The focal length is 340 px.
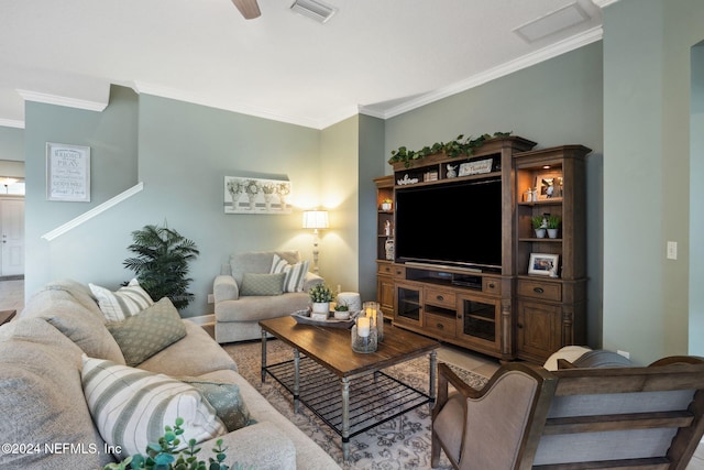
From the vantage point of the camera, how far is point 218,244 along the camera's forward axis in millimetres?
4465

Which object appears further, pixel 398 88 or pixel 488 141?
pixel 398 88

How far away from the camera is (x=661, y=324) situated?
208 cm

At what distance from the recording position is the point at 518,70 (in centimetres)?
341

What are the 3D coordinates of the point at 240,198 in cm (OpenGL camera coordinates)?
(-148, 48, -458)

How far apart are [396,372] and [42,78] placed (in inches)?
187

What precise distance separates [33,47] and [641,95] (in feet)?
15.7

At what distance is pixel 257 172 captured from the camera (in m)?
4.76

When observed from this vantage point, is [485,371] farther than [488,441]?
Yes

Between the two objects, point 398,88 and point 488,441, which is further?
point 398,88

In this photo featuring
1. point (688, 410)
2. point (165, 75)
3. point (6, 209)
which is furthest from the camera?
point (6, 209)

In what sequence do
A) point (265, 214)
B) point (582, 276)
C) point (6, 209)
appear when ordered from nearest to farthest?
1. point (582, 276)
2. point (265, 214)
3. point (6, 209)

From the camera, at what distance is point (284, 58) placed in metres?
3.30

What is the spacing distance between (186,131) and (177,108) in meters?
0.28

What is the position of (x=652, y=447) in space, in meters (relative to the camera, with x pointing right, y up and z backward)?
(1.00, -0.71, -1.15)

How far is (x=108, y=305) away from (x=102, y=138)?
347cm

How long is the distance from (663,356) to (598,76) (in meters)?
2.18

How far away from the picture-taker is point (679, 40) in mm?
2004

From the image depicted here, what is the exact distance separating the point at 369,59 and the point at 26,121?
4197 millimetres

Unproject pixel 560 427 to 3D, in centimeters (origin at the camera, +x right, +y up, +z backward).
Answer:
(63, -58, -104)

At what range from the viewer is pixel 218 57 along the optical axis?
328cm

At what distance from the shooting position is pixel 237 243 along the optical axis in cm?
460

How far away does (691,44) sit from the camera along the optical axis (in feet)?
6.36
